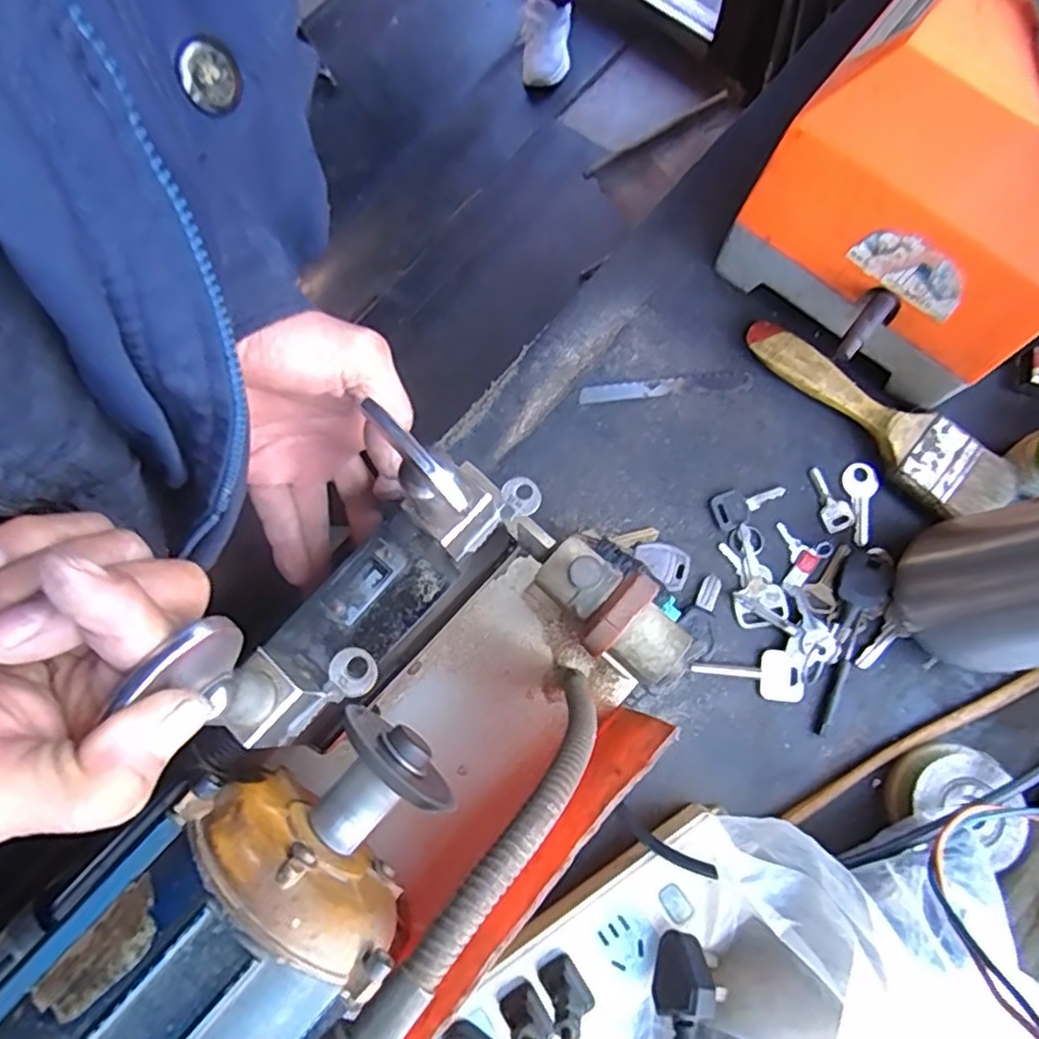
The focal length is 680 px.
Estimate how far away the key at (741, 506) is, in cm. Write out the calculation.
Edges: (719, 530), (783, 486)
Physical size: about 4.6 cm
Size in the image = sqrt((783 - 719)^2 + (530 - 486)^2) = 78 px
Depth = focal length * physical size / size in the image = 680 * 4.6 / 78 = 40.1 cm
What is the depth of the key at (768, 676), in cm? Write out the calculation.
Edges: (689, 667), (804, 686)
Physical size: about 6.6 cm
Size in the image = sqrt((804 - 689)^2 + (686 - 667)^2) = 117 px
Depth = focal length * physical size / size in the image = 680 * 6.6 / 117 = 38.4 cm
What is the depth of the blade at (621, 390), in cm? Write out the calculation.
Edges: (578, 396), (675, 386)
Physical size: about 6.0 cm
Size in the image = sqrt((675 - 578)^2 + (396 - 386)^2) = 98 px
Depth = focal length * physical size / size in the image = 680 * 6.0 / 98 = 41.6 cm
